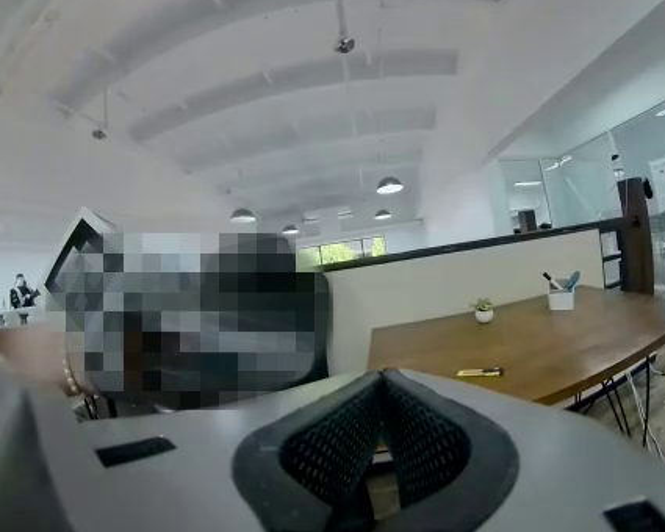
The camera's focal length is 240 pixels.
point x=302, y=240 z-depth (feet): 21.6
depth offset point x=432, y=104 relative to point x=564, y=352 (feet): 9.8
farther from camera (point x=382, y=116 vs point x=456, y=64): point x=382, y=116
point x=517, y=210 depth estimate (feet): 10.2
viewer distance to point x=213, y=105 (feet): 10.3
